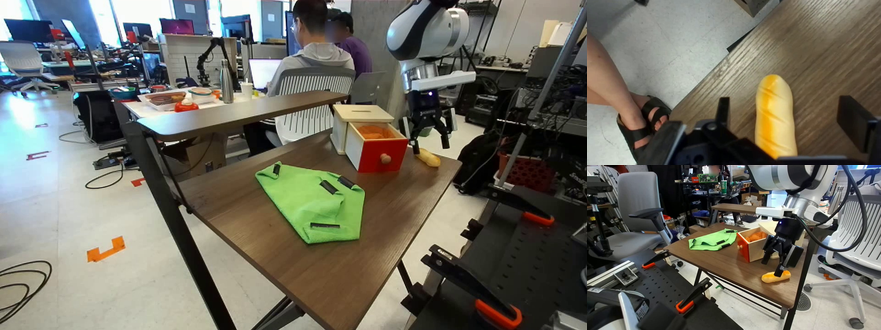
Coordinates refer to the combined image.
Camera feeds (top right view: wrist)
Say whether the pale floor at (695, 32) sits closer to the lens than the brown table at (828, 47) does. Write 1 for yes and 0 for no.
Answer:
0
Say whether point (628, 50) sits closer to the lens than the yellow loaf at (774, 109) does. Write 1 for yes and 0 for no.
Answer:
0
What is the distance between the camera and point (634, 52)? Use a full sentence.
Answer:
Point (634, 52) appears at a camera distance of 988 millimetres.
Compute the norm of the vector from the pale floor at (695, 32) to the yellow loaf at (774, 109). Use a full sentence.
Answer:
The pale floor at (695, 32) and the yellow loaf at (774, 109) are 813 millimetres apart.
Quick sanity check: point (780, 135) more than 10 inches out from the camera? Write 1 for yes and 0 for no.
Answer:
0
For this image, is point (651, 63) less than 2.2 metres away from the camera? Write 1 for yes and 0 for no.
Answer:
1
